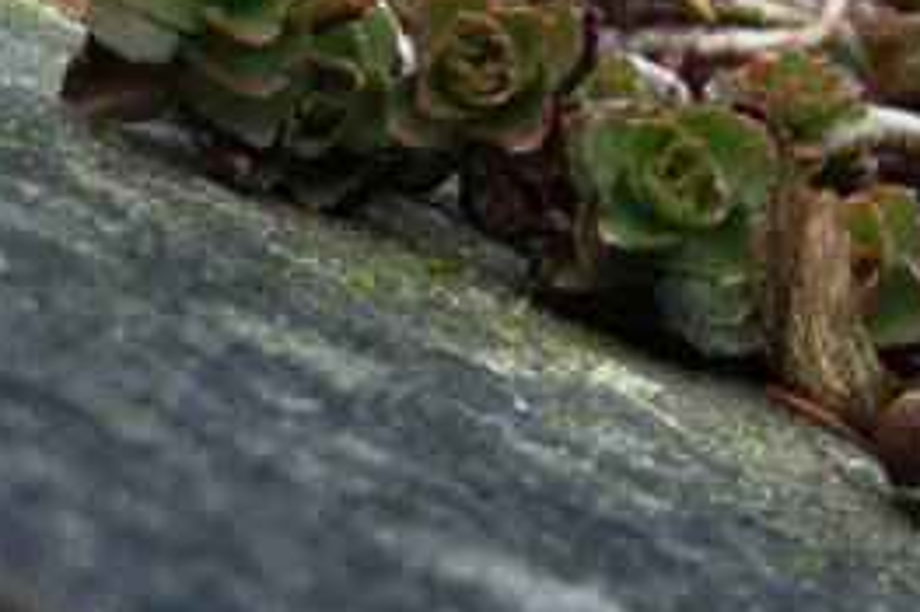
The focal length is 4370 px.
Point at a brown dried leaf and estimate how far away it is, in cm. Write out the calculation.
Location: (820, 306)
Edges: (788, 176), (848, 421)
Size in the image = √((848 - 788)² + (421 - 176)²) = 252 px
Physical size ≈ 2.1 cm
Distance = focal length × physical size / size in the image = 4370 × 2.1 / 252 = 36.4 cm
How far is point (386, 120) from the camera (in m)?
0.362
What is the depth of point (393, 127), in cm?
36.2
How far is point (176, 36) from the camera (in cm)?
35.0
